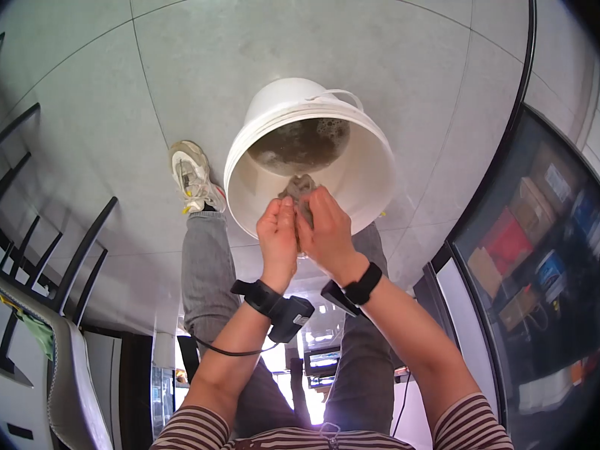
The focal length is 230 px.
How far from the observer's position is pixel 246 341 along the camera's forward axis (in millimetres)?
277

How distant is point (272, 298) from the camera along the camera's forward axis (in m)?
0.293

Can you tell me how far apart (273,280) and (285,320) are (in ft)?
0.183

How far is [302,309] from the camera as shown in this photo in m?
0.276

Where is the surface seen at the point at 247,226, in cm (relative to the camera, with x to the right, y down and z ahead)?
(-8.5, 0.2, 36.8)

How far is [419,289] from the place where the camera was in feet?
4.457

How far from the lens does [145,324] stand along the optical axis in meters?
1.809

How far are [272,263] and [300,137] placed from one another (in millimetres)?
289

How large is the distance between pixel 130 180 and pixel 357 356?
733 mm

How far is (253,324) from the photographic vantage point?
28.2 cm

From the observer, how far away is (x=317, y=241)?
0.295 meters

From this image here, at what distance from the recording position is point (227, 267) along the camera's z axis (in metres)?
0.462

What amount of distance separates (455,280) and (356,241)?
76.7cm

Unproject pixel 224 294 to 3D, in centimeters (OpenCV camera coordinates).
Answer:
(-14.2, 13.2, 40.4)

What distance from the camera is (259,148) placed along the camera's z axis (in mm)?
466

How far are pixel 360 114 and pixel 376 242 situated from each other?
38.5cm

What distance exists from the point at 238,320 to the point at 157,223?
0.547 m

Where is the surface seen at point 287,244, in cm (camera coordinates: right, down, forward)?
(-1.7, 2.5, 29.7)
